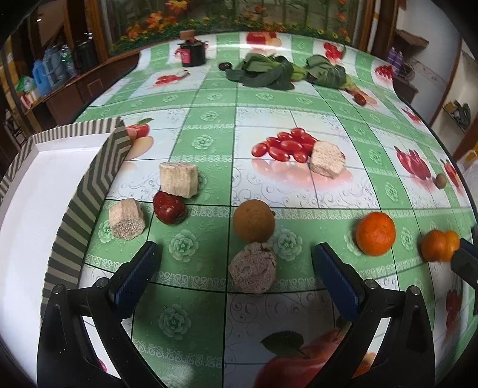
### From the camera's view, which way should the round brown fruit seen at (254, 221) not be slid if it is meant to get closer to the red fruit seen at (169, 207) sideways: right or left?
right

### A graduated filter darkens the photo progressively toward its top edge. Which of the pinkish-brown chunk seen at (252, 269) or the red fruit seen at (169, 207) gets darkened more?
the red fruit

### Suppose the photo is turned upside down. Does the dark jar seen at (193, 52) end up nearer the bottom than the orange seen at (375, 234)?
yes

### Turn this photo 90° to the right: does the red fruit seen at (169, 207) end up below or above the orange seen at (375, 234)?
above

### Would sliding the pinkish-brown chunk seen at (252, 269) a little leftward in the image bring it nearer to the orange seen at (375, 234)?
no

